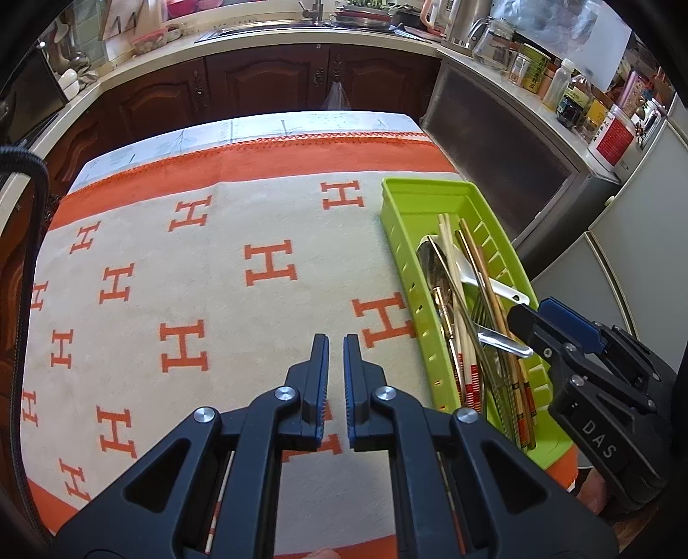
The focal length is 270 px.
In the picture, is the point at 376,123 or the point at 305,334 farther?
the point at 376,123

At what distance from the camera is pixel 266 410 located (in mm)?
72

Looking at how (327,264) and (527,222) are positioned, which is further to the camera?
(527,222)

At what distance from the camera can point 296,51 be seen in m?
0.57

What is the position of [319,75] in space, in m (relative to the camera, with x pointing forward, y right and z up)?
(0.658, -0.056, 0.596)

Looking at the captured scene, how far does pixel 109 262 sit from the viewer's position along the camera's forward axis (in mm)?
218

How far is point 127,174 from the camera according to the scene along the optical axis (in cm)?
29.3

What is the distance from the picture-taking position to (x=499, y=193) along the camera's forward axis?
1.929ft

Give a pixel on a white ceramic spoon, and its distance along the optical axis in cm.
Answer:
(469, 275), 23.1 cm

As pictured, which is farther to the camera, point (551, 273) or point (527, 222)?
point (527, 222)

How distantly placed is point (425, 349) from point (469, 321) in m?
0.04

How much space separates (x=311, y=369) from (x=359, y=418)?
0.03 metres

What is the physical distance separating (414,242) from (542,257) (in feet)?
1.70

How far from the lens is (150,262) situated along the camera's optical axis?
22.5cm

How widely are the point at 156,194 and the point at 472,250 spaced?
0.37 m

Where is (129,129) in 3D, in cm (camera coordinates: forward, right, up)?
(57.0, -67.9, 45.7)

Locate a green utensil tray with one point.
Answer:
(402, 202)

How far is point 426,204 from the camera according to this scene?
282 millimetres

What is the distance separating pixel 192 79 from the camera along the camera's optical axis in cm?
53.5
